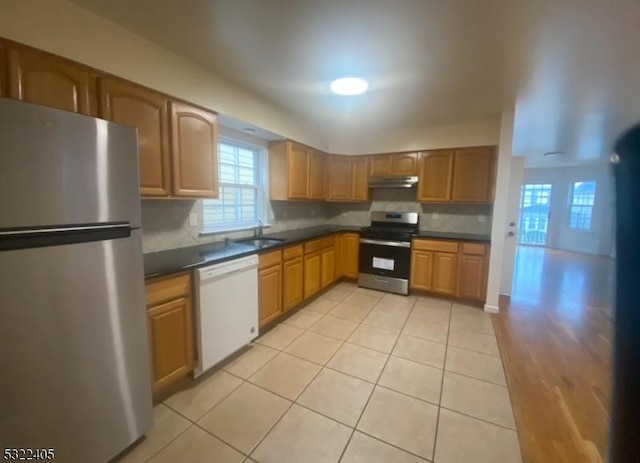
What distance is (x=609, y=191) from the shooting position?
0.41 m

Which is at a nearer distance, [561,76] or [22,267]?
[22,267]

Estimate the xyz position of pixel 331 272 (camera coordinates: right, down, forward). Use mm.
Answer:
(172, 614, 4164)

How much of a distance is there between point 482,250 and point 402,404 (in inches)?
95.2

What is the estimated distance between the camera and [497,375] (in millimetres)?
2250

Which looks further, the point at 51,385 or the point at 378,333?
the point at 378,333

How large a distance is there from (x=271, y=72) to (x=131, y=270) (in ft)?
6.35

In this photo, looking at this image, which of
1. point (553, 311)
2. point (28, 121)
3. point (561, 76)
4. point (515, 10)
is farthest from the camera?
point (553, 311)

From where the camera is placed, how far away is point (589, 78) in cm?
246

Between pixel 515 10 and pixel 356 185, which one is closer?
pixel 515 10

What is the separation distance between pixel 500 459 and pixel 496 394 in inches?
23.0

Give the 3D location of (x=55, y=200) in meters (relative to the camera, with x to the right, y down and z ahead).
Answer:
(-1.12, -0.13, 1.18)

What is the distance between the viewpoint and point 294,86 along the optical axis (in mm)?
2697

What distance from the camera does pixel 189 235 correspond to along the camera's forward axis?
2.62 metres

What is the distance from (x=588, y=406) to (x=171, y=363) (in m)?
2.89

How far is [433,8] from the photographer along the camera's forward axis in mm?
1599

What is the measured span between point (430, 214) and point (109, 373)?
163 inches

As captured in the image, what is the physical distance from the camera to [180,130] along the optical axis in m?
2.18

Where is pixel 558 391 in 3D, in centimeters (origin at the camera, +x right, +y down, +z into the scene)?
(178, 119, 207)

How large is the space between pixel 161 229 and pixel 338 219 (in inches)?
127

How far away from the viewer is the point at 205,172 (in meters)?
2.38

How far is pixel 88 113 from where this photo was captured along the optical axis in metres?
1.67

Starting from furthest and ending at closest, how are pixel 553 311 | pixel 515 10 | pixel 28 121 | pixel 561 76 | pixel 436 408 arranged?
pixel 553 311 > pixel 561 76 > pixel 436 408 > pixel 515 10 > pixel 28 121
